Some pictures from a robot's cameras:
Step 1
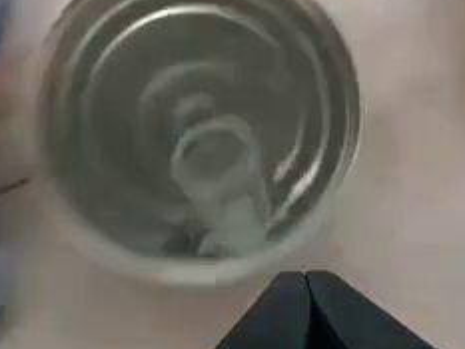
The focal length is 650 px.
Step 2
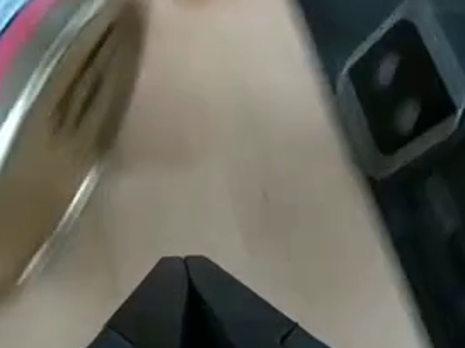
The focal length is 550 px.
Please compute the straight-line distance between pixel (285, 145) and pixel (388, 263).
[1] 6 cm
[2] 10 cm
1
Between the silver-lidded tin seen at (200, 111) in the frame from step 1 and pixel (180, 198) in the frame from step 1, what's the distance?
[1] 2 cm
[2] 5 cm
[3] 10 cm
1
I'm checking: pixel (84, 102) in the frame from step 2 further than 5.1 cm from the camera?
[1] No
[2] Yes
2
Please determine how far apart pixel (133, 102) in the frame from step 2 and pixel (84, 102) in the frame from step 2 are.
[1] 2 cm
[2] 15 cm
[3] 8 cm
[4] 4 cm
3
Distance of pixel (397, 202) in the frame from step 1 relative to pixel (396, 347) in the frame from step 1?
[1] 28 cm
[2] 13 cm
2
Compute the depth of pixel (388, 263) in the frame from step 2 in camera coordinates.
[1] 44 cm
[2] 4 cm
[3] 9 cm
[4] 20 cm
4
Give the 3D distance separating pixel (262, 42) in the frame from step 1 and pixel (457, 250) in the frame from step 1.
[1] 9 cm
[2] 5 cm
1
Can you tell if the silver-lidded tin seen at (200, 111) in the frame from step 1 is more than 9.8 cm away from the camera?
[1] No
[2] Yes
2
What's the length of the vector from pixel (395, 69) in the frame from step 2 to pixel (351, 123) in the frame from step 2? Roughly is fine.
3 cm
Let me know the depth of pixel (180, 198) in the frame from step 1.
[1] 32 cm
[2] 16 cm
2
